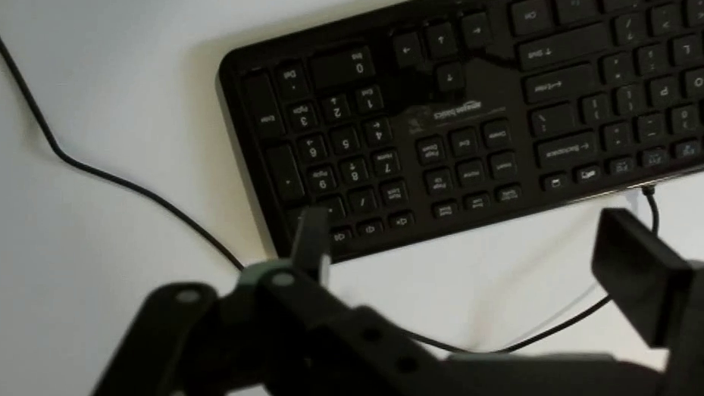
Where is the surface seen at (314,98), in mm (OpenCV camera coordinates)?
(-21, -55, 304)

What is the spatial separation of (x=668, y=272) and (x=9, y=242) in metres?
0.36

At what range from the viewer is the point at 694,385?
0.08m

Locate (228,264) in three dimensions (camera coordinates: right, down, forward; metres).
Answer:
(-0.079, 0.043, 0.361)

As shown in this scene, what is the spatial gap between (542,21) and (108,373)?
0.27 meters

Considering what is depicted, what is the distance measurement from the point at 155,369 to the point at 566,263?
32.3 cm

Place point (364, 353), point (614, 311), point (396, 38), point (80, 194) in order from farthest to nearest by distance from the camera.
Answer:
point (614, 311), point (80, 194), point (396, 38), point (364, 353)

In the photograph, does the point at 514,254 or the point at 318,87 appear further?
the point at 514,254

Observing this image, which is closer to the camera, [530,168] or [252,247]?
[530,168]

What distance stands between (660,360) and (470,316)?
0.14m

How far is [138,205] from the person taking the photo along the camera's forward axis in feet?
1.13

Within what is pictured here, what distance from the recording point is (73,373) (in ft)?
1.29

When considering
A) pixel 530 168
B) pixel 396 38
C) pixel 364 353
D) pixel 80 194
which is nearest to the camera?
pixel 364 353

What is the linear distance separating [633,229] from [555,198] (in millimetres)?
187

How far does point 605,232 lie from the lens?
0.16m

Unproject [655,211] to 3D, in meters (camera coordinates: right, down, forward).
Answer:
(0.185, 0.008, 0.339)

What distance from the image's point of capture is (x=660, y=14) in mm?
288

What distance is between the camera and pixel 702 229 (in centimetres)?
35.7

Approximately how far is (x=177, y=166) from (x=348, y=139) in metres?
0.11

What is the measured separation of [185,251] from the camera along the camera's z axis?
0.36 metres

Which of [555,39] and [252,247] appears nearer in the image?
[555,39]

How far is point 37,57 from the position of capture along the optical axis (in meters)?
0.31

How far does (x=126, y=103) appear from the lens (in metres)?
0.32
